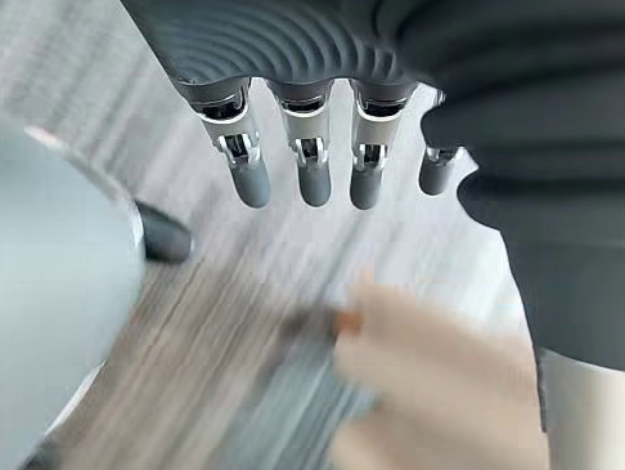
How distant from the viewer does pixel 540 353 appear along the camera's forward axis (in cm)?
7.6

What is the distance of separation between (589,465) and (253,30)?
0.112 m

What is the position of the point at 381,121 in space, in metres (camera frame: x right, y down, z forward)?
(0.026, -0.041, 0.147)

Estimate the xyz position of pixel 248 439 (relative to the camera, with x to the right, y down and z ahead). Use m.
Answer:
(-0.098, 0.316, 0.583)

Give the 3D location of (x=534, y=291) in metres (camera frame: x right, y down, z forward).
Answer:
(0.042, 0.011, 0.069)

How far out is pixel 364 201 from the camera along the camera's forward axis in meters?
0.197

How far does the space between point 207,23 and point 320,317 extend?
58.8 cm

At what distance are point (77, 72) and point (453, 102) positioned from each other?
58.8cm

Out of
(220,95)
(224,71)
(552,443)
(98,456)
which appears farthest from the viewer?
(98,456)

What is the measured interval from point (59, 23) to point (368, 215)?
0.484 meters

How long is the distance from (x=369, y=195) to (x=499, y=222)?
124mm

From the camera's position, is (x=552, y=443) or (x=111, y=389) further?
(x=111, y=389)

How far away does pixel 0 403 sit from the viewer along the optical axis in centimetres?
11.9

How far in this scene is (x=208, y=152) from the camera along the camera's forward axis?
0.585m

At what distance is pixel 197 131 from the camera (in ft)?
1.900

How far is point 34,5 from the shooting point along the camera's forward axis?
52.2 cm

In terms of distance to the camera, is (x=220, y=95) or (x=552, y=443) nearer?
(x=552, y=443)

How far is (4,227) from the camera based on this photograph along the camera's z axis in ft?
0.409

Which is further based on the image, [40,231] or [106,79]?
[106,79]

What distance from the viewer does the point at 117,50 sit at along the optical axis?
1.797 ft

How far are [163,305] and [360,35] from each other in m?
0.542

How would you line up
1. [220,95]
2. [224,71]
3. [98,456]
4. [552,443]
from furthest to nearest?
[98,456], [220,95], [224,71], [552,443]

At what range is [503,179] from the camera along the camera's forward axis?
66mm
